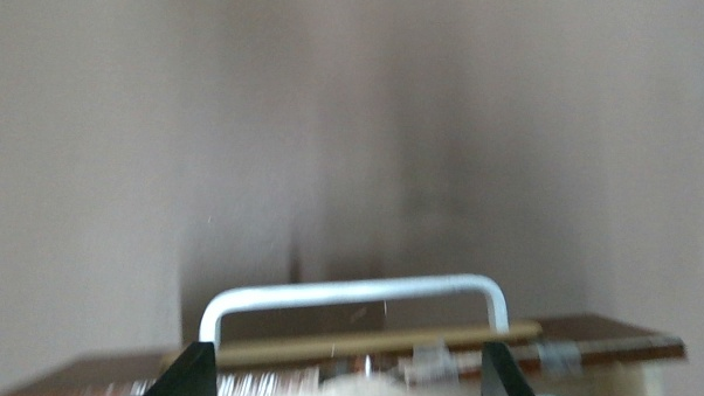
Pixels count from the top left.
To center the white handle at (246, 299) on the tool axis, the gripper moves 85 mm left and 37 mm down.
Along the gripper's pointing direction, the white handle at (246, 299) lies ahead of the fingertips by 161 mm.
